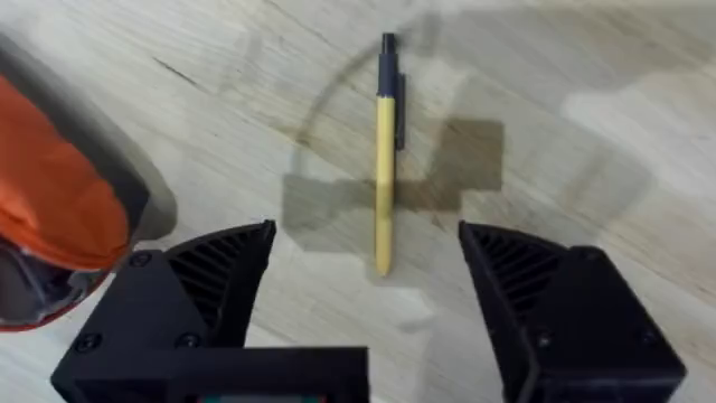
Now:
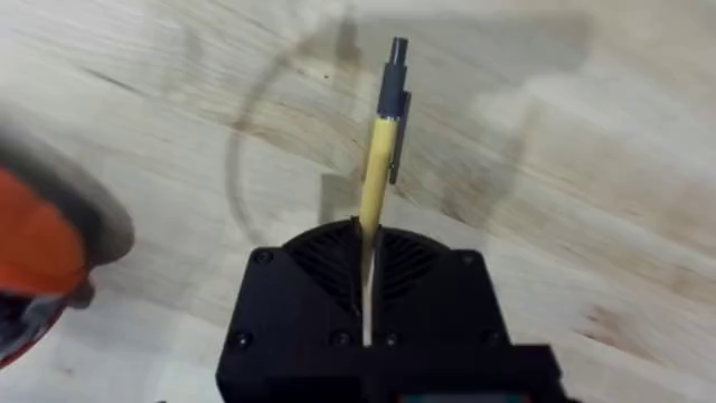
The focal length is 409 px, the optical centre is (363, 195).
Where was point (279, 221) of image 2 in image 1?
[310, 229]
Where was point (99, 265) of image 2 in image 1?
[142, 241]
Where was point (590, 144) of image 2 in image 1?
[660, 206]
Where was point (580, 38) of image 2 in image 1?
[666, 86]
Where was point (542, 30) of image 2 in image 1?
[621, 73]
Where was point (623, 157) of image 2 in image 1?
[701, 226]
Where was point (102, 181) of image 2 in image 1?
[156, 165]
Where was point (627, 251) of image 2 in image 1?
[689, 332]
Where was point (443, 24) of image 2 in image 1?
[509, 54]
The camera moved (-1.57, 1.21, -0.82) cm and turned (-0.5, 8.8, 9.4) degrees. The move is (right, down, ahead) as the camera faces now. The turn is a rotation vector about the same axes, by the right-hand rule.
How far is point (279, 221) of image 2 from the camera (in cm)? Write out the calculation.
Match in image 1: (310, 229)
Lens distortion: small
Corrected for the turn = (310, 229) rotated by (0.5, -8.8, -9.4) degrees = (251, 240)
Disparity in x = 251 - 279 = -28 px
Pixels from centre = 251 - 363 = -112 px
Depth = (focal length · move right - pixels from centre · move ahead) / disparity = (409 · (-1.57) - (-112) · (-0.82)) / (-28) = (-642.13 - 91.84) / (-28) = -733.97 / (-28) = 26.2 cm
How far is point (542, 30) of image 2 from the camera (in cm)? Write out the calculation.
Match in image 1: (621, 73)
Lens distortion: small
Corrected for the turn = (621, 73) rotated by (0.5, -8.8, -9.4) degrees = (520, 46)
Disparity in x = 520 - 542 = -22 px
Pixels from centre = 520 - 363 = 157 px
Depth = (focal length · move right - pixels from centre · move ahead) / disparity = (409 · (-1.57) - 157 · (-0.82)) / (-22) = (-642.13 - (-128.74)) / (-22) = -513.39 / (-22) = 23.3 cm
